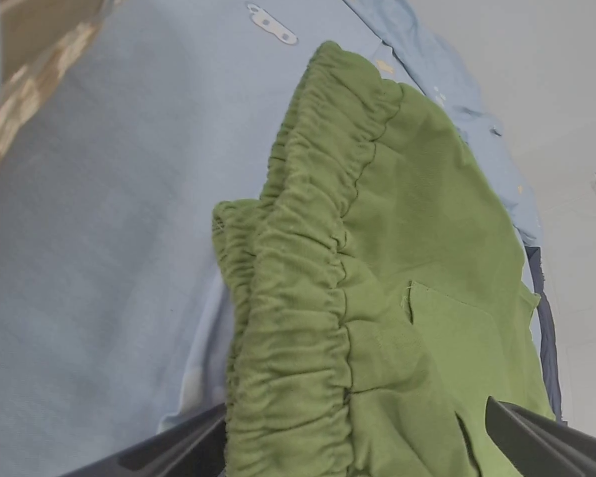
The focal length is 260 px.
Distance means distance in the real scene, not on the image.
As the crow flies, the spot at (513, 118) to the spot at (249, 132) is 176.7 cm.
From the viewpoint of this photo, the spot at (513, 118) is 114.9 cm away.
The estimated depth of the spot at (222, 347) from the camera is 8.0 cm.
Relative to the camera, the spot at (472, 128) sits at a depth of 44.0 cm.
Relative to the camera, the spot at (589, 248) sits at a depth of 62.9 cm.
